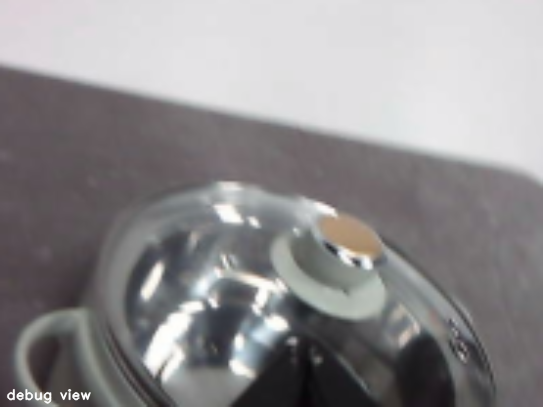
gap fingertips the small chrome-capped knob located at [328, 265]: 183 mm
